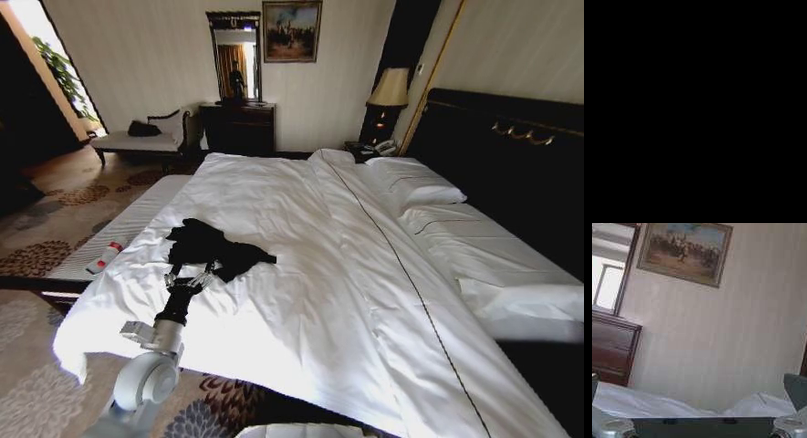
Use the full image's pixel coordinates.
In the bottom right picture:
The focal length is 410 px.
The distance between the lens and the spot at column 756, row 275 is 375 centimetres.
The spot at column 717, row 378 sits 372 centimetres from the camera.
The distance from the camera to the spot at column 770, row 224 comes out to 375 centimetres.
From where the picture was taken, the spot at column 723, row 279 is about 371 centimetres away.
